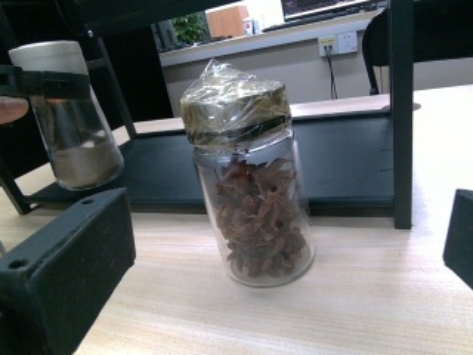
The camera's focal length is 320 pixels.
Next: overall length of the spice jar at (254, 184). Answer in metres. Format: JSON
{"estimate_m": 0.141}

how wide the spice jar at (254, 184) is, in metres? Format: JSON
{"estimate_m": 0.061}

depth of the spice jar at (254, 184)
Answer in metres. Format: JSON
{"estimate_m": 0.186}

